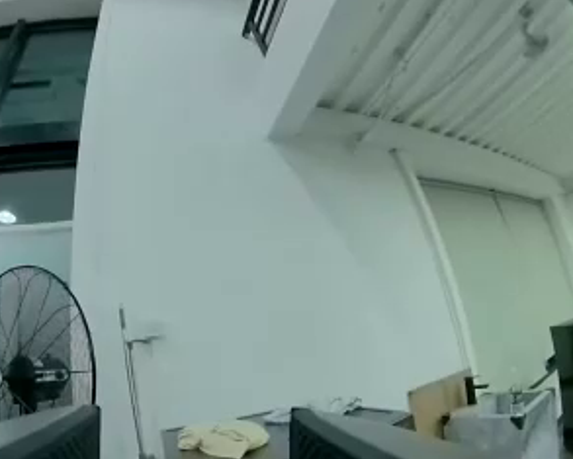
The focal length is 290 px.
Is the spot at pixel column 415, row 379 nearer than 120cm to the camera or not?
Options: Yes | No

No

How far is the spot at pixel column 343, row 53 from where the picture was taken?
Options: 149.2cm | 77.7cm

149.2cm

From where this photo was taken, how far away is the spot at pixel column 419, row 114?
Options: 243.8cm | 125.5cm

243.8cm

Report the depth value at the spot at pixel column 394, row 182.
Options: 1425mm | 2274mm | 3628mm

2274mm

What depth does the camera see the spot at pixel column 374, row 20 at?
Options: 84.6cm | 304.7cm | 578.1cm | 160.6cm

160.6cm

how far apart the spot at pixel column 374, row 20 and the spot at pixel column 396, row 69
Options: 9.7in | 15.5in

15.5in

